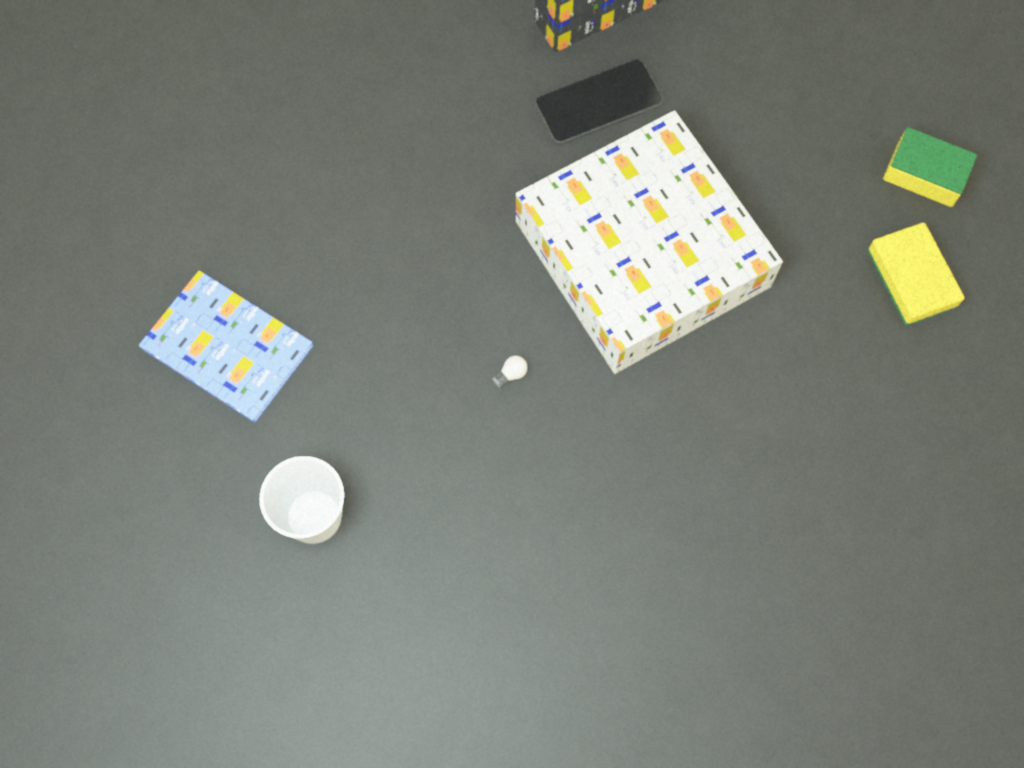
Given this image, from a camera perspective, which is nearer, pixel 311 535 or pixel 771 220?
pixel 311 535

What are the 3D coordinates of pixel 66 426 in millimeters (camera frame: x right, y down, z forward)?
(-530, 51, 1541)

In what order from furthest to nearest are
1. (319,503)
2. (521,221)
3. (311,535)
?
(521,221)
(319,503)
(311,535)

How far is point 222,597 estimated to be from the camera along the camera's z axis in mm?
1474

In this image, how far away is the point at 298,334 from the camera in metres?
1.569

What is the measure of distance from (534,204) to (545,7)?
0.948 feet

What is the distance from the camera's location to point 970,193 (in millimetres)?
1647

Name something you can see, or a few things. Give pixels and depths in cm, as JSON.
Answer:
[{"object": "book", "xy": [226, 346], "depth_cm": 156.4}, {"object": "box", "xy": [646, 240], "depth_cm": 153.9}]

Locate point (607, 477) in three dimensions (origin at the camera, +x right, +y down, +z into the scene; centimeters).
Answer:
(11.2, 11.0, 152.2)

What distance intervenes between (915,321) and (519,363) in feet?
1.602

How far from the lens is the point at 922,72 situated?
170.6 centimetres

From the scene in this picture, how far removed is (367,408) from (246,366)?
154mm

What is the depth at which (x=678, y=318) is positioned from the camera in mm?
1507

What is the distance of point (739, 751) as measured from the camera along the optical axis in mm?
1420

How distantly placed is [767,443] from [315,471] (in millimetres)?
530

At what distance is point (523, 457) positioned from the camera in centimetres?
153.0

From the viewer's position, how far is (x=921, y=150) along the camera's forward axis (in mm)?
1622

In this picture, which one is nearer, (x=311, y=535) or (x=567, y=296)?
(x=311, y=535)
